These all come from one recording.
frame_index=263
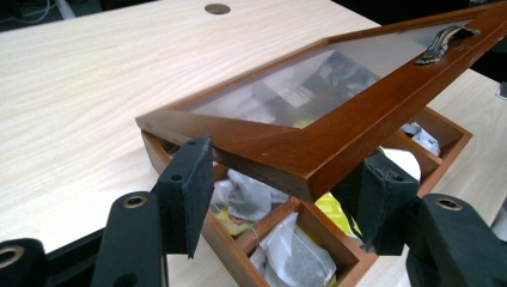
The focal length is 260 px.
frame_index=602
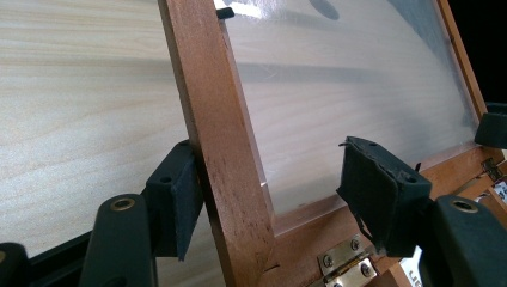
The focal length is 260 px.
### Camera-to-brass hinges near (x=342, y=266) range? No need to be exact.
8 cm

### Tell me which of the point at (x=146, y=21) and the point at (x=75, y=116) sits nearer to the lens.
the point at (x=75, y=116)

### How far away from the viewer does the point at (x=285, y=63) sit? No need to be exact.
23 cm

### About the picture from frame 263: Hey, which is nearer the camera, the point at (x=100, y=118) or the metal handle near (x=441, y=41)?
the metal handle near (x=441, y=41)

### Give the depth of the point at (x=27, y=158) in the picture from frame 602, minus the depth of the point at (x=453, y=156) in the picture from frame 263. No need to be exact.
-13 cm

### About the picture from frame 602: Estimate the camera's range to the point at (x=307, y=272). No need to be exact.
8 cm

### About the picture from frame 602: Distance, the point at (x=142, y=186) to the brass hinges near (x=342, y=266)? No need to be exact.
9 cm

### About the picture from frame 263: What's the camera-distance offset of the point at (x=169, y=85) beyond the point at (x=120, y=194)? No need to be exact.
10 cm

